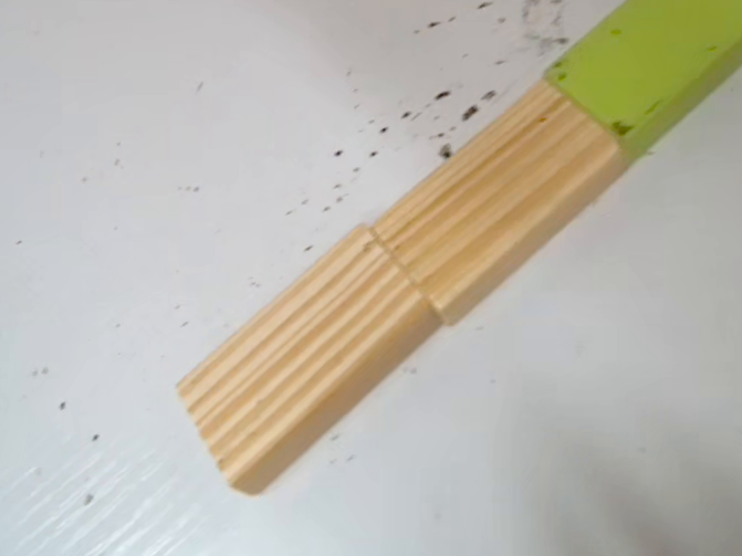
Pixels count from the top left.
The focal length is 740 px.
How wide is the wooden block at (472, 222), so I know how far to open the claw?
31 millimeters.

How long would the wood block at (347, 324) be if I held it up to a ruler?
61 millimeters.

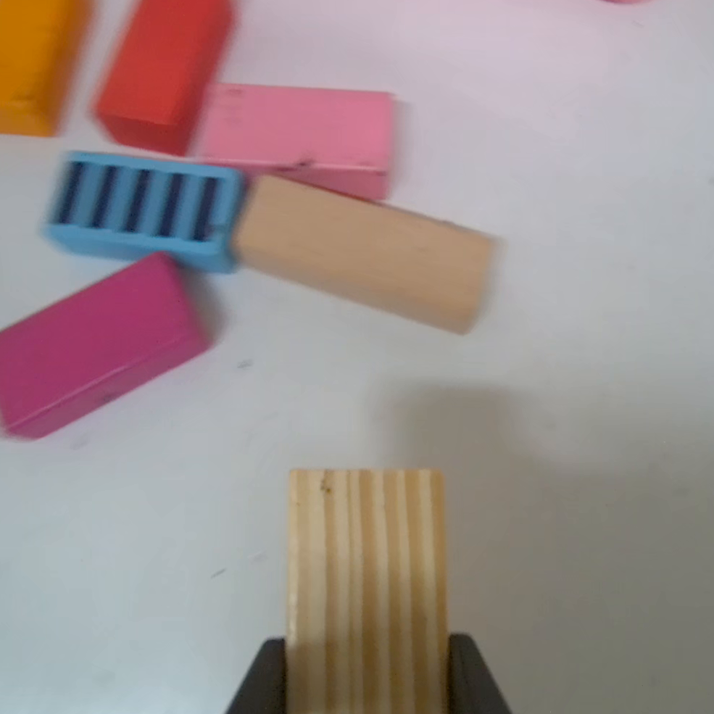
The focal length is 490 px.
How wide is the light pink block at (306, 135), so I know how far to open the claw?
30 millimeters.

How long would the light pink block at (306, 135) be if I held it up to a ruler?
61 millimeters.

